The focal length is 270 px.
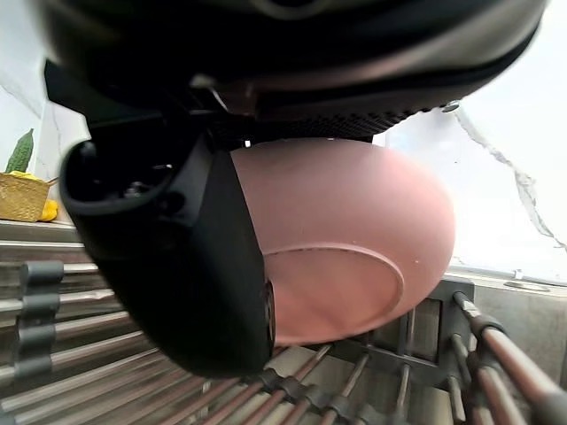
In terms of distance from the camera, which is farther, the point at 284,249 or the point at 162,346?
the point at 284,249

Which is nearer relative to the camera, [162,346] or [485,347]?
[162,346]

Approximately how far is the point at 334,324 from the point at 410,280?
0.059 m

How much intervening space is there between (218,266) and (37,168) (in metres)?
1.023

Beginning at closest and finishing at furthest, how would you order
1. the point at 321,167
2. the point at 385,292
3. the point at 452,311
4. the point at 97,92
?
the point at 97,92
the point at 321,167
the point at 385,292
the point at 452,311

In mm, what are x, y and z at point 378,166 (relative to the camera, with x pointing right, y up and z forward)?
(33, 18, 98)

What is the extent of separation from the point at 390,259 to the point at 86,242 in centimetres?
9.6

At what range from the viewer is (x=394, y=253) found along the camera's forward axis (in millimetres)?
105

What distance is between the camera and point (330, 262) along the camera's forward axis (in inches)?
4.39

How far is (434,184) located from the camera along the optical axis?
10.4cm

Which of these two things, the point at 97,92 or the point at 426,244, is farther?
the point at 426,244

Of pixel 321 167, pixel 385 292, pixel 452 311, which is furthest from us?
pixel 452 311

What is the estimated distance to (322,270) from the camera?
0.116 metres

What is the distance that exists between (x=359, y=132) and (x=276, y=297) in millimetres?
84

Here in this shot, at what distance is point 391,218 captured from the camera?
100 mm

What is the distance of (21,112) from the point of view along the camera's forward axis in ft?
2.851

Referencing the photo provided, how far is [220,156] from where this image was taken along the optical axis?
64 mm

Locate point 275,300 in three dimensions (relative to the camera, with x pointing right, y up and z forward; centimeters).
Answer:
(-0.7, -4.0, 13.0)

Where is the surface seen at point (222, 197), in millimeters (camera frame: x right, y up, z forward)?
(-16, 5, 64)

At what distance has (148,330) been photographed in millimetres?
60

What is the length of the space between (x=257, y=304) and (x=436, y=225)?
0.240ft

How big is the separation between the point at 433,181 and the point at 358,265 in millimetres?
44

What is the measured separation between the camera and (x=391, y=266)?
0.108 metres
